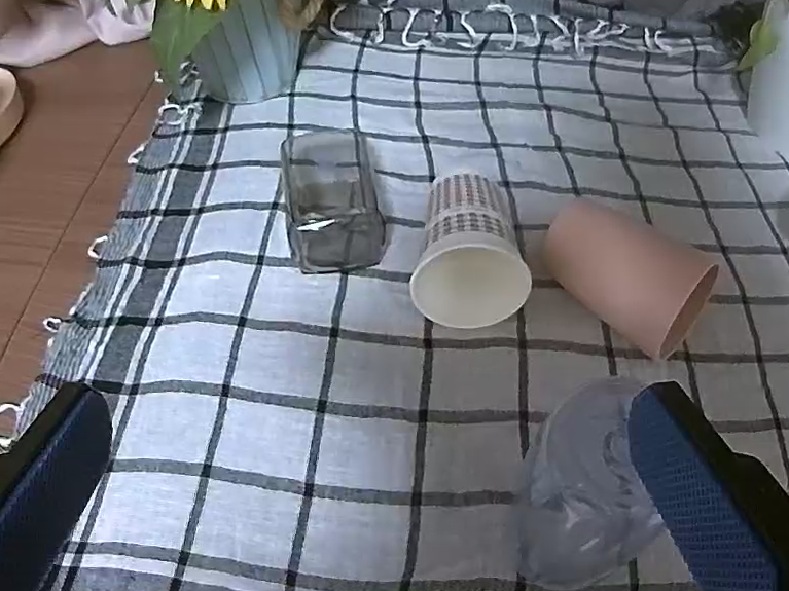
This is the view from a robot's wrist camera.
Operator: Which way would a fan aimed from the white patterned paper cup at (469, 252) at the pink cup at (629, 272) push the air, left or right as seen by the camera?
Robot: right
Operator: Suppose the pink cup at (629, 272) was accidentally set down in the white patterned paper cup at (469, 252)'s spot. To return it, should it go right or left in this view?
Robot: right
